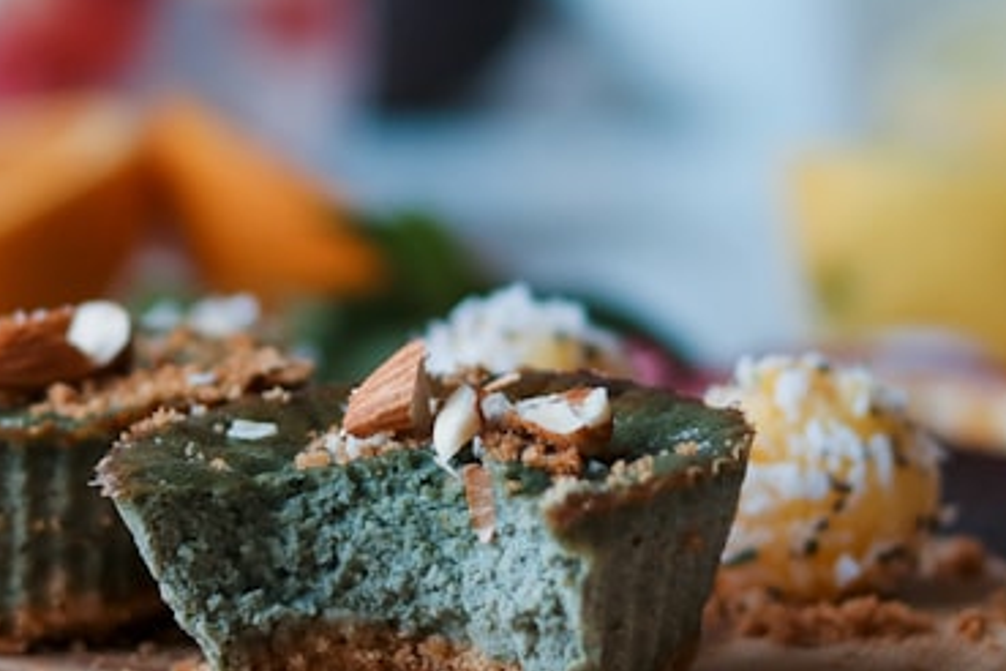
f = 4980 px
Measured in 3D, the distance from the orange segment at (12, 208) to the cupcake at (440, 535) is 23.0 cm.
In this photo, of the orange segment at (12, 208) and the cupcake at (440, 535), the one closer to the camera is the cupcake.
